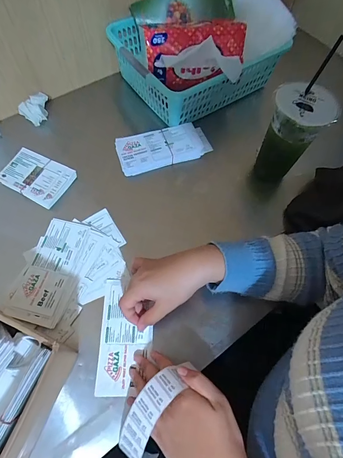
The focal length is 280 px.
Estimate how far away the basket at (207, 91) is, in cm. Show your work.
Edges: (107, 26), (287, 51)
Actual size ≈ 37.4 cm
Size in pixels = √((287 - 107)² + (51 - 26)²) = 182 px
Depth = focal length × actual size / size in pixels = 280 × 37.4 / 182 = 57.5 cm
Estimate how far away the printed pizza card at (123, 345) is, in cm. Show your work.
Edges: (120, 280), (107, 397)
Actual size ≈ 16.7 cm
Size in pixels = √((120 - 107)² + (397 - 280)²) = 118 px
Depth = focal length × actual size / size in pixels = 280 × 16.7 / 118 = 39.6 cm
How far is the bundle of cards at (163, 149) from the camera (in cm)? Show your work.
Edges: (118, 159), (204, 135)
Actual size ≈ 17.2 cm
Size in pixels = √((204 - 118)² + (159 - 135)²) = 89 px
Depth = focal length × actual size / size in pixels = 280 × 17.2 / 89 = 54.1 cm
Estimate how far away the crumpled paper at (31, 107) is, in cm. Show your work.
Edges: (39, 92), (39, 126)
Actual size ≈ 6.7 cm
Size in pixels = 126 - 92 = 34 px
Depth = focal length × actual size / size in pixels = 280 × 6.7 / 34 = 55.2 cm
